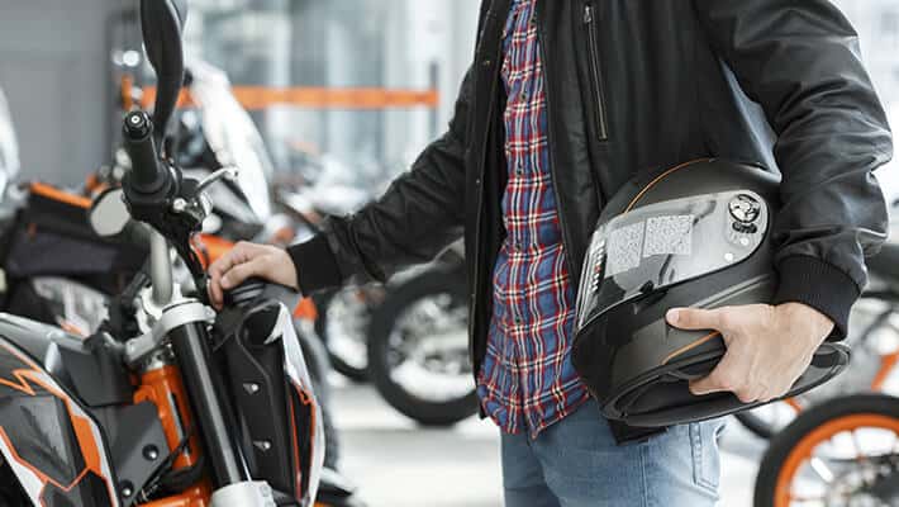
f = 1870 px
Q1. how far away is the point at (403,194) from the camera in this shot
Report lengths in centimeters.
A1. 249.5 centimeters.

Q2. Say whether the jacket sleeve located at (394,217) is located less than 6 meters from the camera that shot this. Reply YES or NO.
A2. YES.

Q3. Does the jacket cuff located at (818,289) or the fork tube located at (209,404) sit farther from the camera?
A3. The fork tube.

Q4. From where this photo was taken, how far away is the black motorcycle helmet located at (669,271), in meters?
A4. 2.012 meters.

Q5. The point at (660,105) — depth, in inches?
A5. 83.8 inches.

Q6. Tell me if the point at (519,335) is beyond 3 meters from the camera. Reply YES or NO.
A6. NO.

